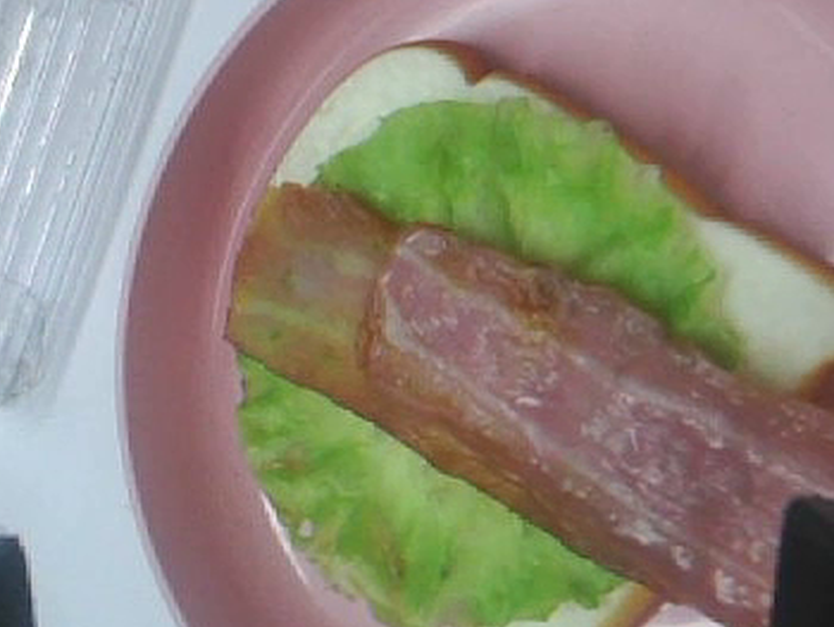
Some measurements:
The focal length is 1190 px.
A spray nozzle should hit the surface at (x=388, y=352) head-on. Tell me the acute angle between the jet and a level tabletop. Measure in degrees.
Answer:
86
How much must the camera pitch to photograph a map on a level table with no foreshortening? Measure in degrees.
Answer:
28
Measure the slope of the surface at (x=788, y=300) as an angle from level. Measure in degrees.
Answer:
7
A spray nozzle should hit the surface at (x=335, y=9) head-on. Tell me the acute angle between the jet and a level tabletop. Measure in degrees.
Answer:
34
